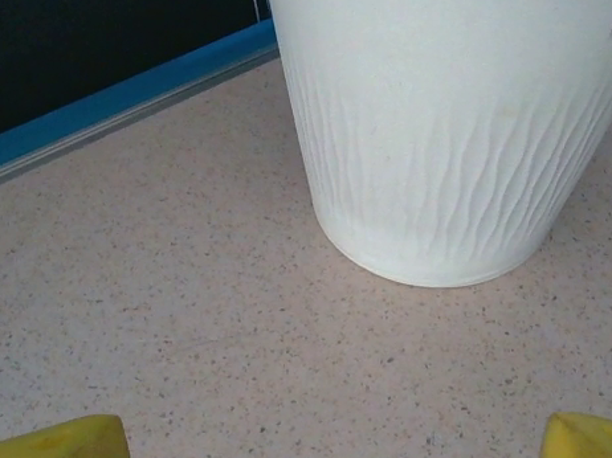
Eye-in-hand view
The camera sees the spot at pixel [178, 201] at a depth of 505 mm.
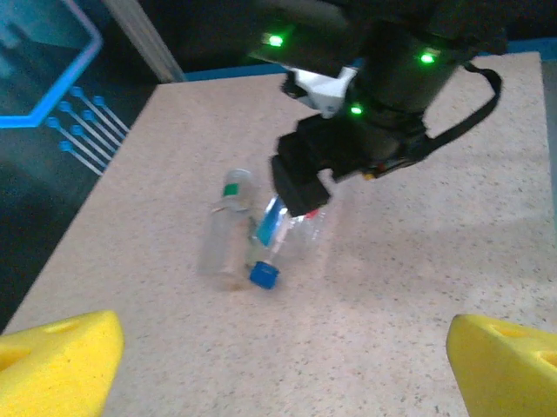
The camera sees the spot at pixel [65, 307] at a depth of 502 mm.
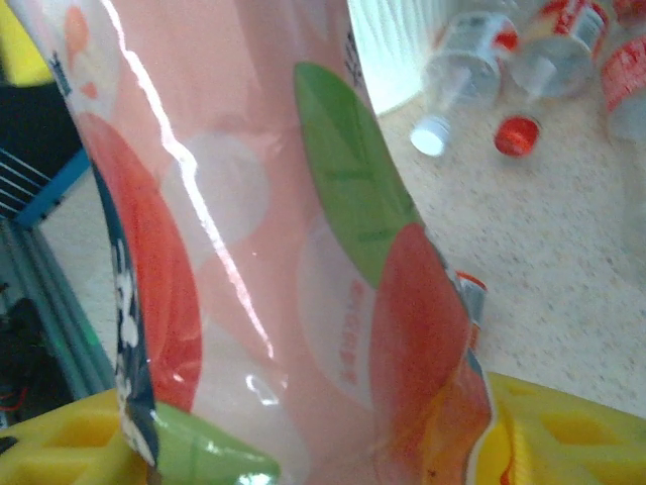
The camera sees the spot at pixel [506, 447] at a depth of 61 mm.
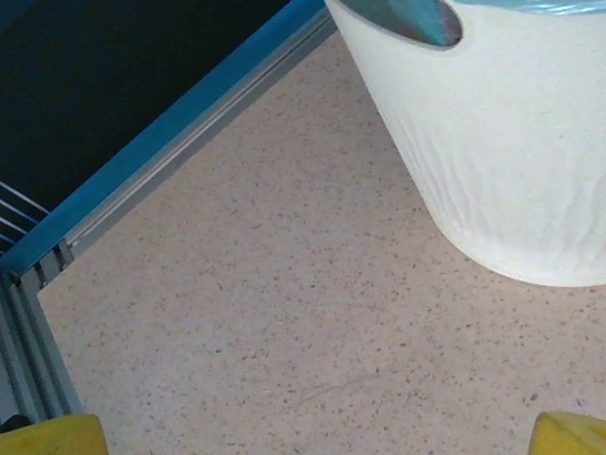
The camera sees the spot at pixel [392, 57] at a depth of 197 mm.
